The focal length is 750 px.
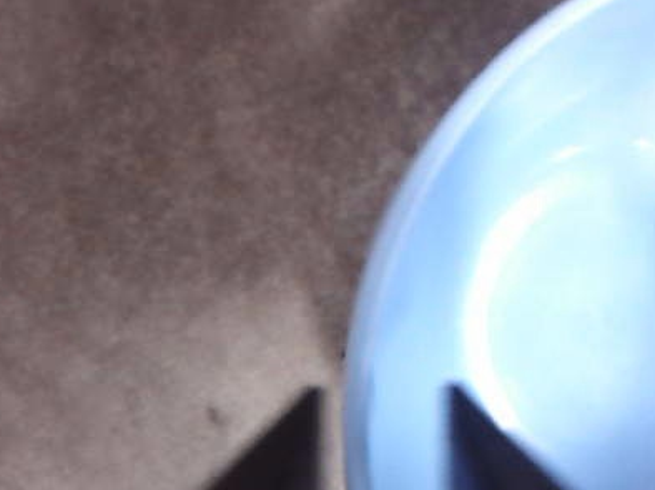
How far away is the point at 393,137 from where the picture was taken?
0.154 metres

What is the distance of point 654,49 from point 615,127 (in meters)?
0.023

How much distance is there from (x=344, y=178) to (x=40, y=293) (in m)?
0.062

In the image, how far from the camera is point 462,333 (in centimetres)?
14.6

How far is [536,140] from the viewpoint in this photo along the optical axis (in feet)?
0.450

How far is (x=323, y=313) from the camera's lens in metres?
0.156

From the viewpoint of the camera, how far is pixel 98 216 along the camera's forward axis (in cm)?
14.7

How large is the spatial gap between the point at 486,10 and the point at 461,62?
12mm

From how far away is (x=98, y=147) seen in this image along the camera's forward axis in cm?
14.6

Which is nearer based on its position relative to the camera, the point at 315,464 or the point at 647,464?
the point at 315,464

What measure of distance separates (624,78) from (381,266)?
63mm

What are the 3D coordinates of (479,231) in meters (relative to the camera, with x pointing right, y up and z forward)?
(0.029, 0.003, 0.142)

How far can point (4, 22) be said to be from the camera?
14.1 centimetres

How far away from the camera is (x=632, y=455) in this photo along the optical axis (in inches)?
6.07

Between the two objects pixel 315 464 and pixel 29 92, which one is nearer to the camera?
pixel 315 464

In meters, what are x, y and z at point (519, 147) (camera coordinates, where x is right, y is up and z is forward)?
(0.035, 0.018, 0.136)

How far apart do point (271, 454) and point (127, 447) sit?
0.065 m

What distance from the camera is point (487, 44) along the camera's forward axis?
0.156 m

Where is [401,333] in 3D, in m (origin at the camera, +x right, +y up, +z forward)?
(0.012, -0.014, 0.122)

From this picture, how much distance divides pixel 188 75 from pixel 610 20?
7.9 centimetres
